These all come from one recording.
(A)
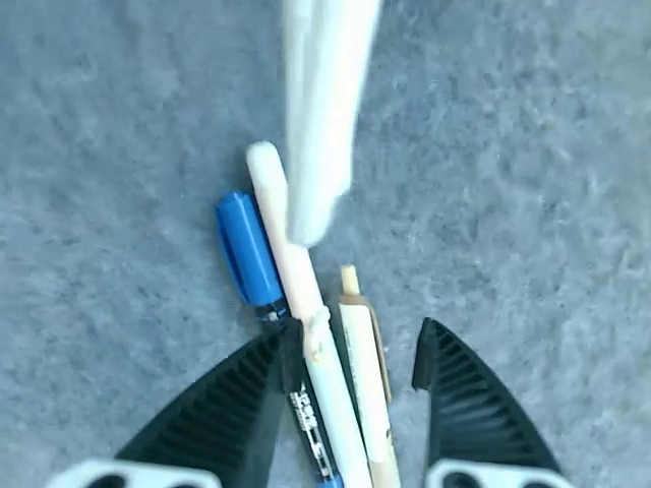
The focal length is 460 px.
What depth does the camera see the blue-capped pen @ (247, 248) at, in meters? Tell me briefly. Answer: About 0.158 metres from the camera.
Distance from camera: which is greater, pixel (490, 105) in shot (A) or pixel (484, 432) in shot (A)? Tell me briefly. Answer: I think pixel (490, 105) in shot (A).
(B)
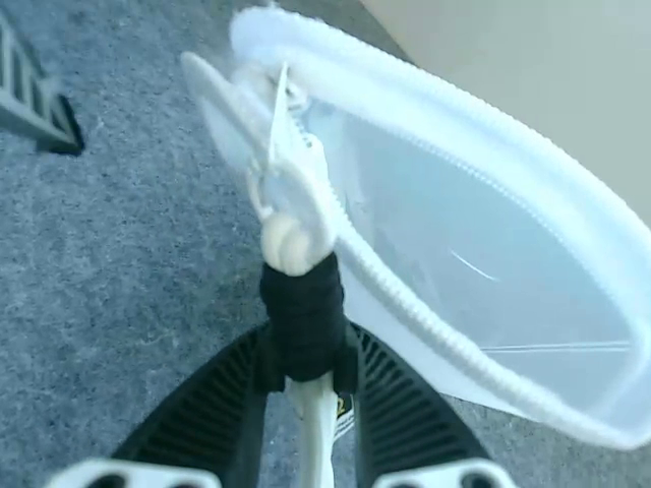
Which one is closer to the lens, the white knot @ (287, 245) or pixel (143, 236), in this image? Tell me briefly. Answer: The white knot @ (287, 245) is the nearer one.
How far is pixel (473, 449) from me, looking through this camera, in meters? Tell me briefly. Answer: That's 0.080 metres.
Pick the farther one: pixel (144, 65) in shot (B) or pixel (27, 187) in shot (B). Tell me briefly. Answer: Pixel (144, 65) in shot (B).
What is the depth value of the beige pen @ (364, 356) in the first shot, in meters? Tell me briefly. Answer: 0.171 metres from the camera.
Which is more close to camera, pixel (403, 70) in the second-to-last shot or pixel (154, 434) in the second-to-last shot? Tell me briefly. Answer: Pixel (154, 434) in the second-to-last shot.
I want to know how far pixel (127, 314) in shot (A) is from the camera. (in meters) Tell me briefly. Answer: Roughly 0.166 metres from the viewpoint.
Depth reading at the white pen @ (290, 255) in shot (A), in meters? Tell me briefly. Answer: It's 0.161 metres away.
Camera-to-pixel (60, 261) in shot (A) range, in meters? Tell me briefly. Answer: About 0.161 metres from the camera.
